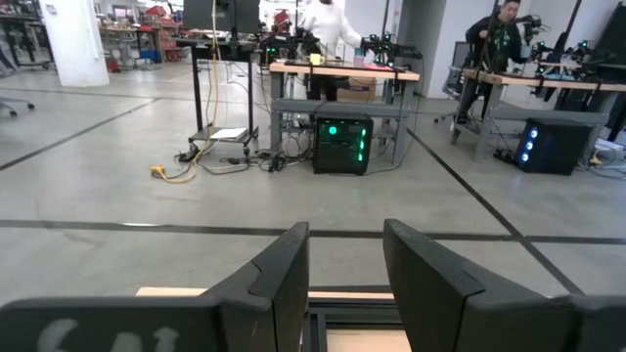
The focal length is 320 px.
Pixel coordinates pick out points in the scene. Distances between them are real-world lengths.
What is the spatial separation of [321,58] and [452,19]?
3451 millimetres

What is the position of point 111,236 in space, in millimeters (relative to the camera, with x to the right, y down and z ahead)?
(-1129, 313, 1729)

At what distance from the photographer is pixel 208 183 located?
2402mm

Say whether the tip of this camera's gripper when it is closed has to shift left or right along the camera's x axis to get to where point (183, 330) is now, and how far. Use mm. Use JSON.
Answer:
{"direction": "left", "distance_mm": 25}

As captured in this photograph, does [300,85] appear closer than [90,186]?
No

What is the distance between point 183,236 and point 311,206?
83.1 cm

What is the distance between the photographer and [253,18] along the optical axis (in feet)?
8.533

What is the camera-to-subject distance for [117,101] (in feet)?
14.231

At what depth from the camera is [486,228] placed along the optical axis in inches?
80.88

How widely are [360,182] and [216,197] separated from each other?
112.8cm

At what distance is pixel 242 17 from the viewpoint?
251.3 centimetres

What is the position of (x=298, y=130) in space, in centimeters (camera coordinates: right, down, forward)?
(-15.3, -42.7, 278.6)

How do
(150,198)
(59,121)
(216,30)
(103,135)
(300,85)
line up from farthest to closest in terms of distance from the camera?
(59,121)
(103,135)
(300,85)
(216,30)
(150,198)

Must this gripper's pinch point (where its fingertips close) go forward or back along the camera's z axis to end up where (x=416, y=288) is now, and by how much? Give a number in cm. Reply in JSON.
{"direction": "back", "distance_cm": 3.1}

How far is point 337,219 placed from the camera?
2053mm

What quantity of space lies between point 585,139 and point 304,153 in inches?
99.96

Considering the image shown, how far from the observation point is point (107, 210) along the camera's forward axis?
1.950m

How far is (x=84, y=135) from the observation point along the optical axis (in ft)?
10.078

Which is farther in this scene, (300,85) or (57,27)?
(57,27)

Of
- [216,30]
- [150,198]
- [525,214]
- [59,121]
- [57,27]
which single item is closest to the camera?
[150,198]

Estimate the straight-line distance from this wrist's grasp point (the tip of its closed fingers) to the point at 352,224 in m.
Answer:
1.936

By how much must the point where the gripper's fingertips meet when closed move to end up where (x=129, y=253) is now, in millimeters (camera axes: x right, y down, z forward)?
(-966, 363, 1500)

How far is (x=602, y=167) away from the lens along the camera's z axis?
3.271 metres

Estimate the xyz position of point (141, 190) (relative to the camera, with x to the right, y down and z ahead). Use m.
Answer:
(-1.230, 0.077, 2.216)

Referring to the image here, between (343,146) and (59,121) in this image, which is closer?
(343,146)

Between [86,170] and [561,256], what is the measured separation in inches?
129.46

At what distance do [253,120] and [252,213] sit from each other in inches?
64.84
